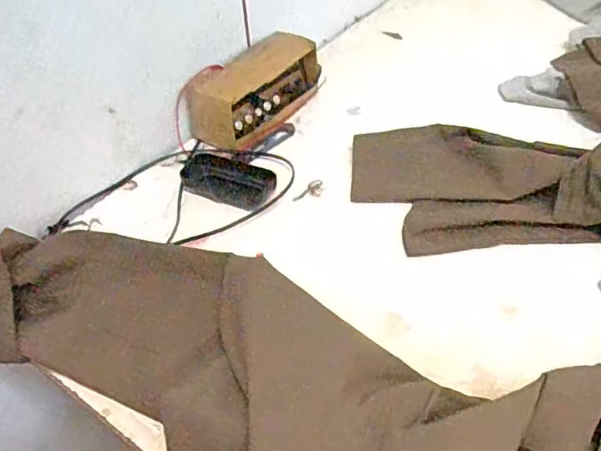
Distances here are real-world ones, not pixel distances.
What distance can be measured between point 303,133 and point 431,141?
16.1cm

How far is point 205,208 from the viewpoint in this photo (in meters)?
0.60

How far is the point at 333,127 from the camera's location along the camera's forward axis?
694 millimetres

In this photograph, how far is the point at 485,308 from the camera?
489mm

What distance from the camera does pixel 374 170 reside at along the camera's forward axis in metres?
0.61

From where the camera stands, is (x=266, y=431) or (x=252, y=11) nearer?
(x=266, y=431)

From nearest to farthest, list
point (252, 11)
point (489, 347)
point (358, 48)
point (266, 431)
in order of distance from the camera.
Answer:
point (266, 431)
point (489, 347)
point (252, 11)
point (358, 48)

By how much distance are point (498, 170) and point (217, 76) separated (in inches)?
13.42

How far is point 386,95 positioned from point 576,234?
32.0 centimetres

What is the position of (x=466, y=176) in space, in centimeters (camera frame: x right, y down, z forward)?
(17.7, -5.2, 58.4)

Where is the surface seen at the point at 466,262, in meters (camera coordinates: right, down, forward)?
(0.159, 0.035, 0.524)

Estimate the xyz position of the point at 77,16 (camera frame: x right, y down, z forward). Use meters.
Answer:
(-0.213, -0.199, 0.522)

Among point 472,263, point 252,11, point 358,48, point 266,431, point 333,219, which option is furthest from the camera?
point 358,48

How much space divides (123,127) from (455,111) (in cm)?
41.4

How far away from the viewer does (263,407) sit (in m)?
0.38

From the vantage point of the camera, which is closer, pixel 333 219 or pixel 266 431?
pixel 266 431

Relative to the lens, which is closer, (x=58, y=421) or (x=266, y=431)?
(x=266, y=431)

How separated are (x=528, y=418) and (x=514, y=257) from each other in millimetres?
199

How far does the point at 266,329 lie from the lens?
0.41 metres

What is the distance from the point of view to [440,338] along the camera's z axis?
46.9 cm

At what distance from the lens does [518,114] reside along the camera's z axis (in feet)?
2.27

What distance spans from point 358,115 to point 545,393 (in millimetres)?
441

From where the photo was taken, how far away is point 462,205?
0.57 m
